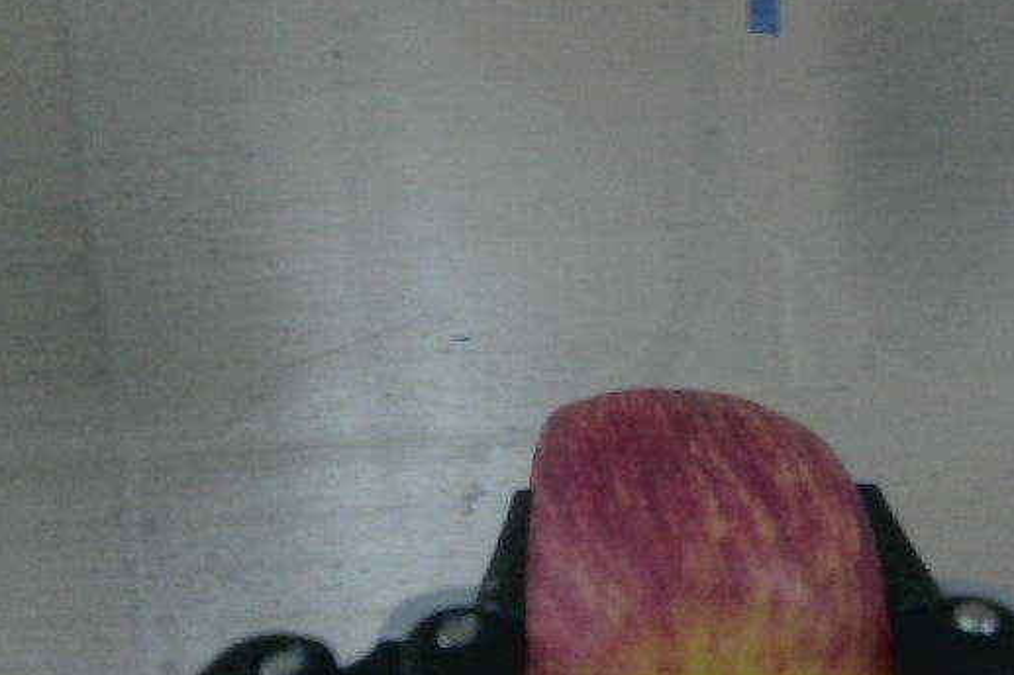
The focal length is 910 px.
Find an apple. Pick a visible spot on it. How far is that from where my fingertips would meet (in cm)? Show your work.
Where the fingertips would meet: at (695, 544), depth: about 16.0 cm
Apple: at (703, 552), depth: about 11.0 cm
Forward = object depth - fingertip depth = 11.0 - 16.0 = -5.0 cm
Right of the fingertips: about -0.2 cm
Down from the fingertips: about -1.8 cm
Straight-line distance = sqrt(forward^2 + right^2 + down^2) = sqrt((-5.0)^2 + (-0.2)^2 + (-1.8)^2) = 5.3 cm
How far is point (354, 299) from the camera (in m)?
0.330
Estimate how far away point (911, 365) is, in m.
0.330
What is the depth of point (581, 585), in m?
0.110
